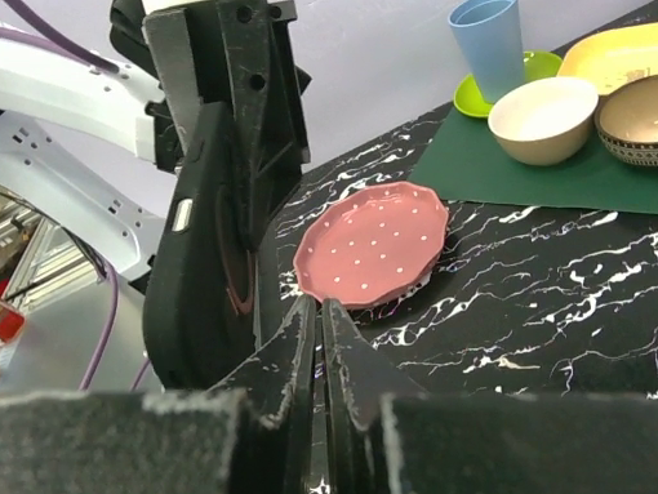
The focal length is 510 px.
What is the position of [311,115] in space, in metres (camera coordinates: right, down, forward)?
(-0.028, -0.212, 0.810)

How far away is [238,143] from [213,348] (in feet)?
0.360

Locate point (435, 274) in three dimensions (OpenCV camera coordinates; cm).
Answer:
(11.6, 2.9, 55.2)

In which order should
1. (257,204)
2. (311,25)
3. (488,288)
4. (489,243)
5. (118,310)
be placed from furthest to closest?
(118,310)
(311,25)
(489,243)
(488,288)
(257,204)

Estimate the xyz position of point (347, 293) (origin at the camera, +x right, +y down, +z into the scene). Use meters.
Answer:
(0.021, 0.053, 0.578)

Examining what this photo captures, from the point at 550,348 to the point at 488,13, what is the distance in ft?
1.510

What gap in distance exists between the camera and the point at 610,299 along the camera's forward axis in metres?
0.442

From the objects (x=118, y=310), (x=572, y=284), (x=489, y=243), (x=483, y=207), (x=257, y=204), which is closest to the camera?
(x=257, y=204)

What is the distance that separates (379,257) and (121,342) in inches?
15.75

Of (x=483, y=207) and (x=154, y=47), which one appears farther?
(x=483, y=207)

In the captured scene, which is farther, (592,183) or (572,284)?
(592,183)

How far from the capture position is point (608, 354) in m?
0.410

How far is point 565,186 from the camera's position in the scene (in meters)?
0.550

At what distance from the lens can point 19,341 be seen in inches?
33.81

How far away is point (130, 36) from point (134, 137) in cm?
8.4

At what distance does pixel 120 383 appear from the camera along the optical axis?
2.161ft

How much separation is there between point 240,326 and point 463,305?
1.190 feet

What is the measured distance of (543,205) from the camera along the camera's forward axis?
54.6 centimetres

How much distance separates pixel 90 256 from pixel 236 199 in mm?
754

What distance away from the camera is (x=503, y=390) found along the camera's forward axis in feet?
1.411

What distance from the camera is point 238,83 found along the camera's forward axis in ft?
0.783

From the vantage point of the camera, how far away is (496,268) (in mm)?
519

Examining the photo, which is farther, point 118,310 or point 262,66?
point 118,310
